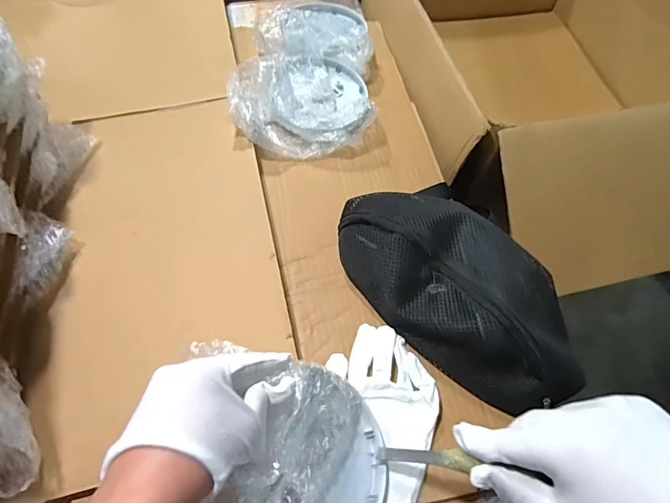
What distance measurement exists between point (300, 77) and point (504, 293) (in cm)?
38.8

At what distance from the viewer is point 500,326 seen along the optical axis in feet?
1.233

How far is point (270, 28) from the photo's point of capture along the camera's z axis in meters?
0.595

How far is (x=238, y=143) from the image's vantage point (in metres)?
0.523

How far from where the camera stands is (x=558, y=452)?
0.825ft

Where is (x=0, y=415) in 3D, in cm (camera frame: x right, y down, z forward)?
(-24.5, 12.0, 31.8)

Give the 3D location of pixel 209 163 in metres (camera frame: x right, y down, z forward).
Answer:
(-0.148, -0.104, 0.515)

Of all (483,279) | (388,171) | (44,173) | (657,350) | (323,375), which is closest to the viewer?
(323,375)

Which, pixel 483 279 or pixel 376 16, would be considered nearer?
pixel 483 279

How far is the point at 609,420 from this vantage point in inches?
9.85

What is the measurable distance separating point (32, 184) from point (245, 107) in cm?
23.7

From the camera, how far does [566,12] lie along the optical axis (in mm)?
864

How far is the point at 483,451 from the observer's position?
0.954 ft

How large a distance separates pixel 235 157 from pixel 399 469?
0.372 m

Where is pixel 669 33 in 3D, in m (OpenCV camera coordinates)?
(0.539, -0.350, 0.701)

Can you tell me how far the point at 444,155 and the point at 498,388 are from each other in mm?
299

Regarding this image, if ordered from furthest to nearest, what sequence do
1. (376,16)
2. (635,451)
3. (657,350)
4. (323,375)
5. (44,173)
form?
(657,350) > (376,16) > (44,173) > (323,375) > (635,451)

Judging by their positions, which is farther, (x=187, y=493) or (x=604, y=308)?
(x=604, y=308)

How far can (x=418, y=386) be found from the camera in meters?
0.399

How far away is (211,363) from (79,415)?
0.541 feet

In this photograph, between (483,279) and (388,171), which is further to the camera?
(388,171)

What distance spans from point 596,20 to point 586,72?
0.091 metres

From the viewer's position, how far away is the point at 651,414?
259 mm
